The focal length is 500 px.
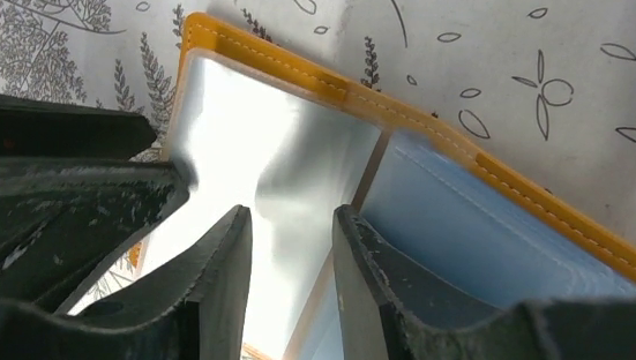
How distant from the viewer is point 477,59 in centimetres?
12.7

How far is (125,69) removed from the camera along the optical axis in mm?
186

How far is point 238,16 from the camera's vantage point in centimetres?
15.7

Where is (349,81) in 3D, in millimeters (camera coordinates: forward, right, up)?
(143, 9, 28)

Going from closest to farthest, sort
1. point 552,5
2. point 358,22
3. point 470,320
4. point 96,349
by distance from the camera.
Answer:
point 96,349 → point 470,320 → point 552,5 → point 358,22

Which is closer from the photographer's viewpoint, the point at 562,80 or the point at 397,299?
the point at 397,299

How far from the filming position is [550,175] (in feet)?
0.414

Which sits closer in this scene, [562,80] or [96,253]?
[562,80]

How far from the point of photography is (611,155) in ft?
0.390

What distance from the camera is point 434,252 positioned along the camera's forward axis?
0.128 m

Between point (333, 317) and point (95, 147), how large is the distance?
0.101m

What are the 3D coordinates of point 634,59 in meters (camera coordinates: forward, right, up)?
(0.112, 0.070, 0.027)

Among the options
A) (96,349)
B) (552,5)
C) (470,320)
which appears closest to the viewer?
(96,349)

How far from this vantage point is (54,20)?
0.199 metres

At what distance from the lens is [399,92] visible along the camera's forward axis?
5.46 inches

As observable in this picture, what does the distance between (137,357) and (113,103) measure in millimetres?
165

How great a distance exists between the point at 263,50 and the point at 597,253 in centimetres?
10.5

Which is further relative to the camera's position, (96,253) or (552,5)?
(96,253)

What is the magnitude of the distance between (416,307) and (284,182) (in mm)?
82

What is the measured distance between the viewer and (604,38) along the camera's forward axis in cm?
11.4

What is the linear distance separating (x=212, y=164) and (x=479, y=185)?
83mm

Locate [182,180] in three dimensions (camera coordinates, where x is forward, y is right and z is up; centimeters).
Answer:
(15.7, -4.3, 0.0)
